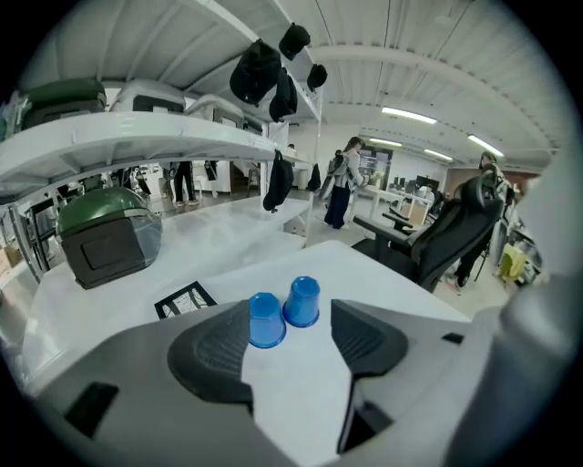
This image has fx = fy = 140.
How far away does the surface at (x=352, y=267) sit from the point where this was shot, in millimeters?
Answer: The depth is 385 millimeters.
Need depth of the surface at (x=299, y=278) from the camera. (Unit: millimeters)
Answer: About 235 millimeters.
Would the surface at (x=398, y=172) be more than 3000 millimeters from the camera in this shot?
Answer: Yep
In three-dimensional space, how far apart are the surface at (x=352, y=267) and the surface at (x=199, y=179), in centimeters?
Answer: Close to 385.3 centimeters.
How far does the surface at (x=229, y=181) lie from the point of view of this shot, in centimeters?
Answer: That's 331.0 centimeters.
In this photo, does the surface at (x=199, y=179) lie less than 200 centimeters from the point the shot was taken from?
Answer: Nope
